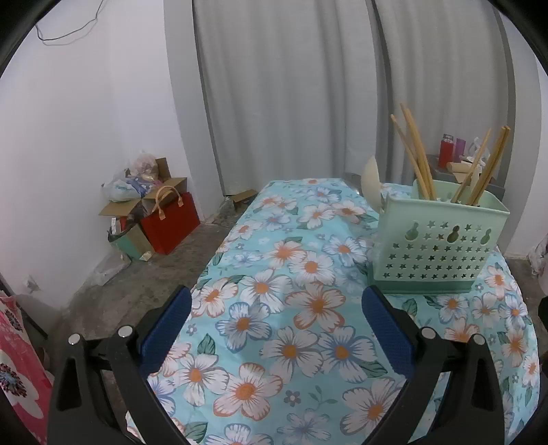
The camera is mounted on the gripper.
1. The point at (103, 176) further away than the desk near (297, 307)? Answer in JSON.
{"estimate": true}
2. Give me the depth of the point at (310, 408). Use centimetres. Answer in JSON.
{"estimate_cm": 14.1}
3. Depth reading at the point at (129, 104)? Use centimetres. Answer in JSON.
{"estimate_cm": 92.4}
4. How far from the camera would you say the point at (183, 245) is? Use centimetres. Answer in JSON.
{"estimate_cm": 119.2}
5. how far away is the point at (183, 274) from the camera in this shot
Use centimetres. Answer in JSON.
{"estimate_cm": 99.3}
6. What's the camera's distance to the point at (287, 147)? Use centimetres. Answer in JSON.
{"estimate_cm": 118.5}
